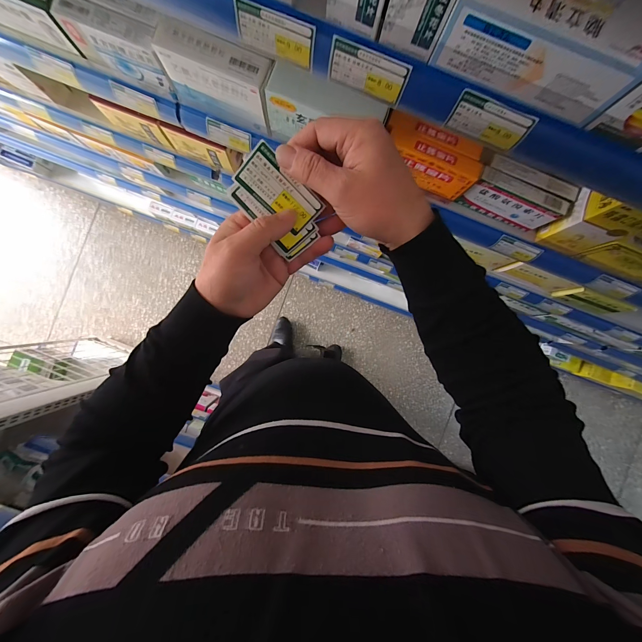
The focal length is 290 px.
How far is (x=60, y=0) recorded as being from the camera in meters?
0.354

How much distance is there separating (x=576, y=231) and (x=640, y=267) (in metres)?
0.125

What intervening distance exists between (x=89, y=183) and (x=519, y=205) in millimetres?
1590

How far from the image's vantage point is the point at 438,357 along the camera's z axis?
29.8cm

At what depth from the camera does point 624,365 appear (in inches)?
42.33

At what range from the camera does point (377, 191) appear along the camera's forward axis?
0.206 meters

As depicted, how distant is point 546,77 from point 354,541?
1.186 feet

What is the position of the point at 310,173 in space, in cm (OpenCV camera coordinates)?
(-0.8, -11.3, 21.8)

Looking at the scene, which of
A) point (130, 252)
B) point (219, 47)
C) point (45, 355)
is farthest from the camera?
point (130, 252)

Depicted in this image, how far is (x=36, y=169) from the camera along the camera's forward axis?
3.854ft

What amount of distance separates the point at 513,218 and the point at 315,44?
0.355m

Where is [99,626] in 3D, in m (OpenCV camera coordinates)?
(-0.105, 0.145, 0.135)

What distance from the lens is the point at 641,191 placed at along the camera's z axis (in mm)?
296

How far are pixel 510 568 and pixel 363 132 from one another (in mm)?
288

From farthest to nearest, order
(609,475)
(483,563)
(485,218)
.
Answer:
1. (609,475)
2. (485,218)
3. (483,563)

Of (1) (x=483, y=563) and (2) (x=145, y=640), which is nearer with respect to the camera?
(2) (x=145, y=640)

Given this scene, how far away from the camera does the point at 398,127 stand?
0.370 meters

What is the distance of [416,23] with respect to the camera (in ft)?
0.728

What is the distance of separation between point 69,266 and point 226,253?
5.038ft

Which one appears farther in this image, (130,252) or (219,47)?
(130,252)

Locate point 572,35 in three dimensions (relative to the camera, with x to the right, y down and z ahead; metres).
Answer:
(0.174, -0.196, 0.197)

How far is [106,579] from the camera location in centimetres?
15.1

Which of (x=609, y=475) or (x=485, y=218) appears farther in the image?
(x=609, y=475)
